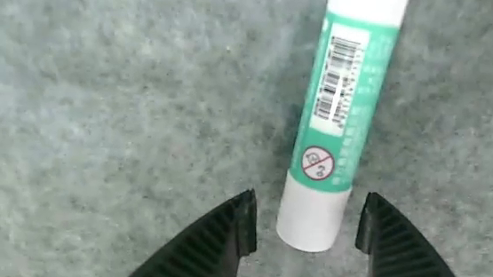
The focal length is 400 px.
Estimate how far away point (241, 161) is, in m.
0.135
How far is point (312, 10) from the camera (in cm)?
11.8
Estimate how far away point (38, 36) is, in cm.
12.1
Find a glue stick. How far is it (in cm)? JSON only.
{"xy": [345, 98], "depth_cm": 11.1}
